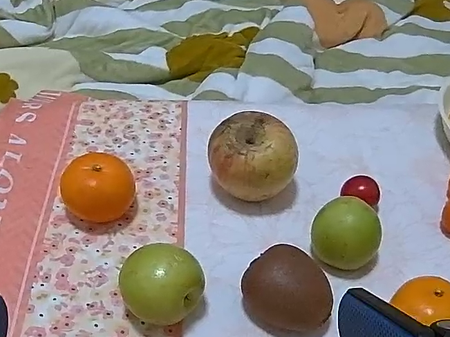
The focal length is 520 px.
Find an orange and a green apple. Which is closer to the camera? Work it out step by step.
Orange: pixel (95, 184), depth ~ 38.5 cm
Green apple: pixel (160, 275), depth ~ 31.6 cm
Depths: 31.6 < 38.5
Closer: green apple
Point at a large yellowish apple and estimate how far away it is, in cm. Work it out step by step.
Location: (251, 147)
Opposite edges: (233, 115), (273, 195)
Size in the image = sqrt((273 - 233)**2 + (195 - 115)**2) = 89 px
Physical size ~ 7.2 cm
Depth = focal length * physical size / size in the image = 520 * 7.2 / 89 = 42.1 cm
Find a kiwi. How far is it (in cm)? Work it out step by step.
Location: (286, 290)
Opposite edges: (253, 260), (320, 327)
Size in the image = sqrt((320 - 253)**2 + (327 - 260)**2) = 95 px
Physical size ~ 6.3 cm
Depth = focal length * physical size / size in the image = 520 * 6.3 / 95 = 34.5 cm
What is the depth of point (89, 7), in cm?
102.1
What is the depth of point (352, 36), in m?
1.02
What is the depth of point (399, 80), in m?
0.91
